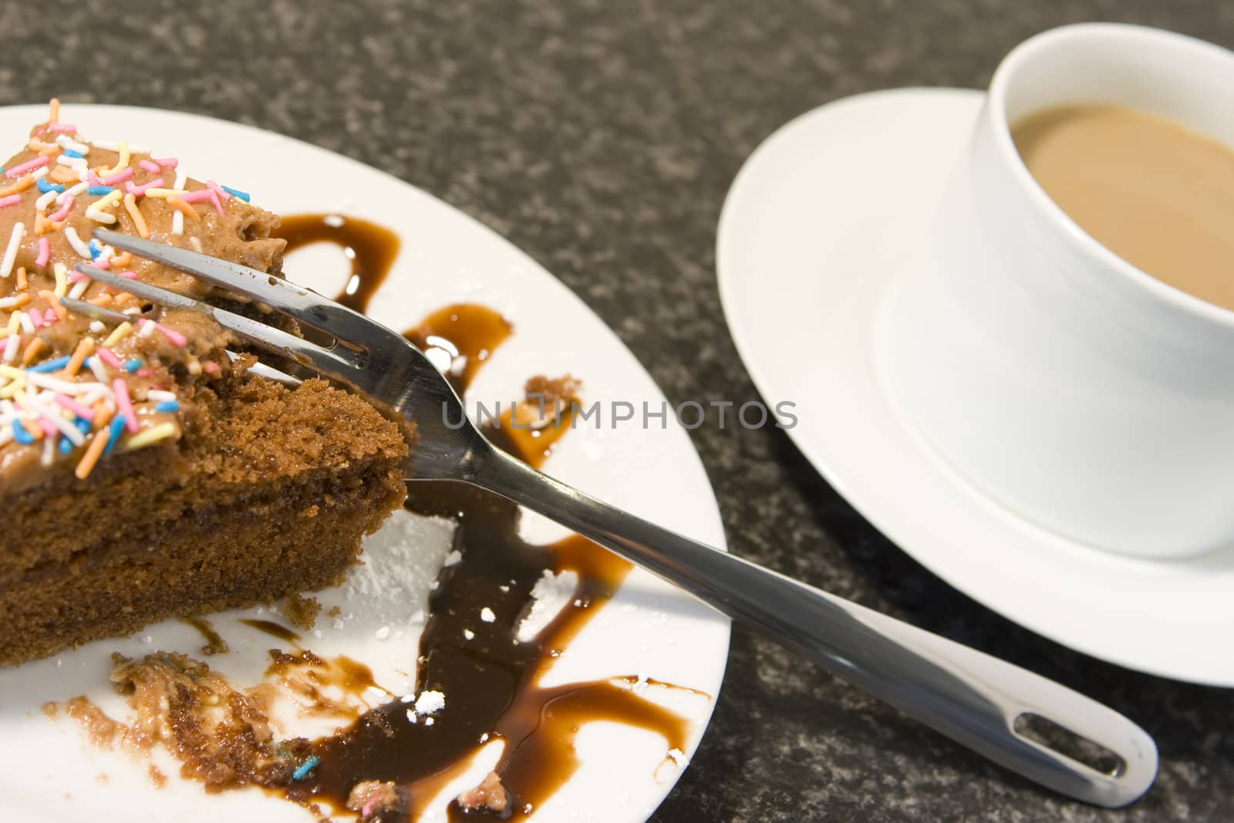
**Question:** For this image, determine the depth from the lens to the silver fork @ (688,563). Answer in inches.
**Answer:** 8.6 inches

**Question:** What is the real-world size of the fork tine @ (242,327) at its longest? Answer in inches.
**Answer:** 1.7 inches

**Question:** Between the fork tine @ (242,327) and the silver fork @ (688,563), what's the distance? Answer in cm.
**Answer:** 7.2 centimeters

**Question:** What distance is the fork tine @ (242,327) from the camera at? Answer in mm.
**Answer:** 209 millimeters

